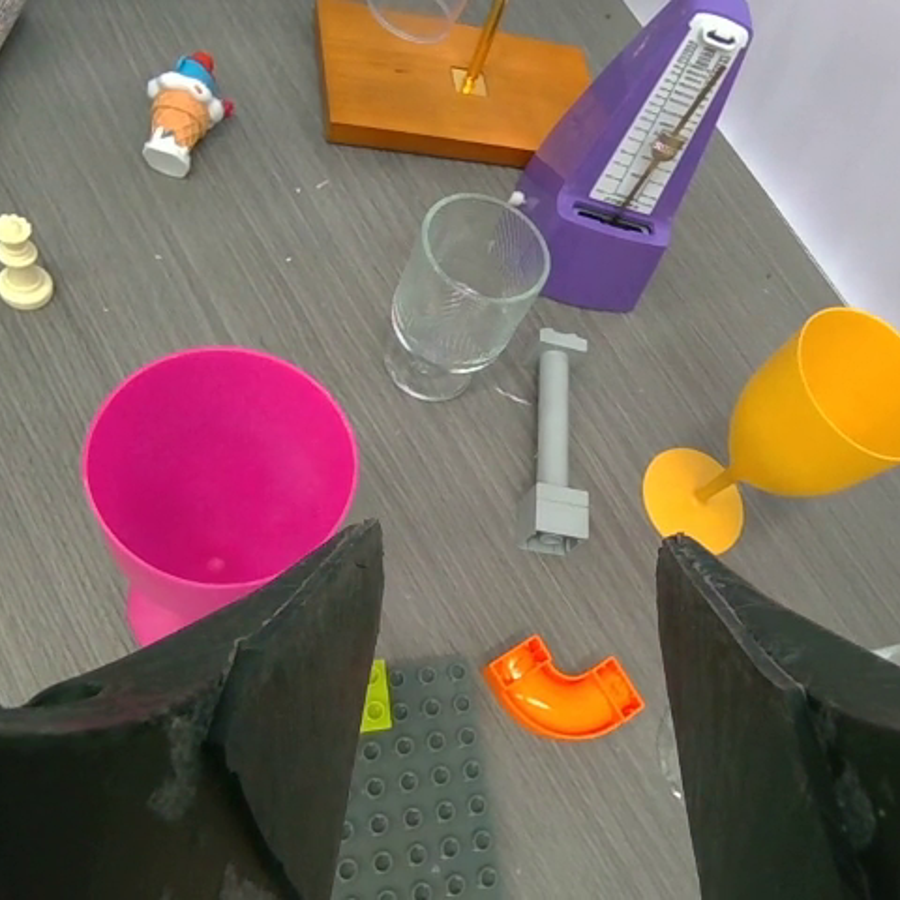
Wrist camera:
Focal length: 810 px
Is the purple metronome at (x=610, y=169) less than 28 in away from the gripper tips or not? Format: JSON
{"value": true}
